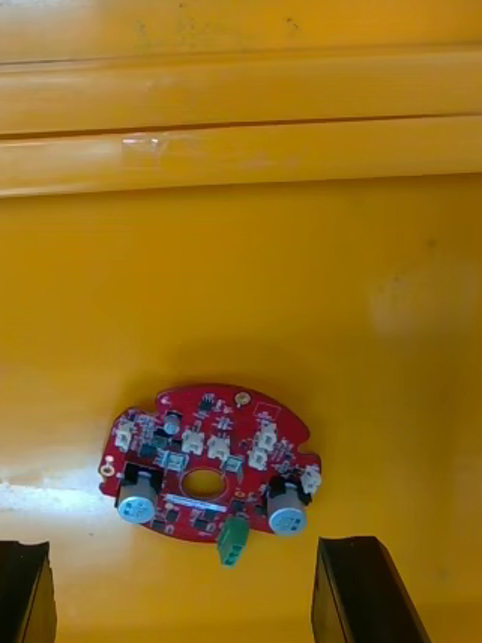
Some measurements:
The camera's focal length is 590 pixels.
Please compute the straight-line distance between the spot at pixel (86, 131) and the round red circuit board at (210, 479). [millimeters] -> 169
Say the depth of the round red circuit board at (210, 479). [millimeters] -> 264
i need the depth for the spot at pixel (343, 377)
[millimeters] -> 257
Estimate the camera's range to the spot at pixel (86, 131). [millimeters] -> 147
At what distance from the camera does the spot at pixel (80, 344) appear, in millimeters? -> 238
